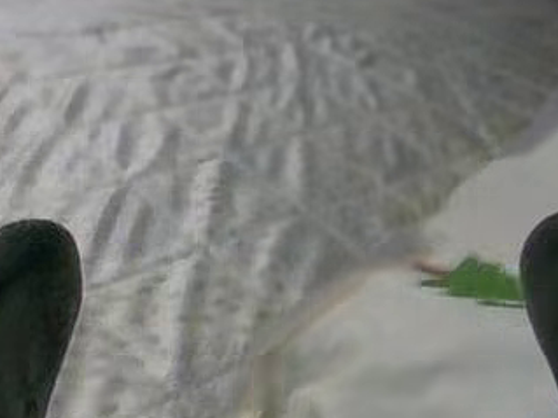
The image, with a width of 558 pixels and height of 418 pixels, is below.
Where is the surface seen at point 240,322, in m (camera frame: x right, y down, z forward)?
(-0.024, 0.070, 0.438)

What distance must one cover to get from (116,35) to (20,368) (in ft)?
2.338

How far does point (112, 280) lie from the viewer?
1.469 ft

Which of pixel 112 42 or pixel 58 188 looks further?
pixel 112 42

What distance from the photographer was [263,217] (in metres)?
0.533

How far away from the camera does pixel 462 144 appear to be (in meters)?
0.693

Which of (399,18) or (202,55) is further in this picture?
(399,18)

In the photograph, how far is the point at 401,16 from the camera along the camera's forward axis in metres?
0.950

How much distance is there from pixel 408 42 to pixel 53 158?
499 millimetres

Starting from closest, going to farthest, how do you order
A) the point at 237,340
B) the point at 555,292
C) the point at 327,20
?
the point at 555,292
the point at 237,340
the point at 327,20

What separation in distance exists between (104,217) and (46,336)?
1.373 feet

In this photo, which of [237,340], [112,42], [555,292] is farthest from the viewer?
[112,42]

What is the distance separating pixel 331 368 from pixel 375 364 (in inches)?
0.76

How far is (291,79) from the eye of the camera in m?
0.735

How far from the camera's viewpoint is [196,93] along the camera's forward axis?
2.221 ft

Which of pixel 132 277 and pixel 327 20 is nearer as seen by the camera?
pixel 132 277

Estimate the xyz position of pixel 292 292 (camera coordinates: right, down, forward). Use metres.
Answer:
(0.009, 0.055, 0.470)

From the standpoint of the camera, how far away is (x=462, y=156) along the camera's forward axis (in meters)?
0.670

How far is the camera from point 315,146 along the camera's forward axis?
0.637 m

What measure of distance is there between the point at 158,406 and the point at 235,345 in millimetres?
65

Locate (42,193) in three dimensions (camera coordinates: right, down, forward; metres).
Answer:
(-0.171, -0.011, 0.508)

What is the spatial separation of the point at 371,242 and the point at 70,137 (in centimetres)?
25.7

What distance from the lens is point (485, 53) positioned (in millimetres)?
895
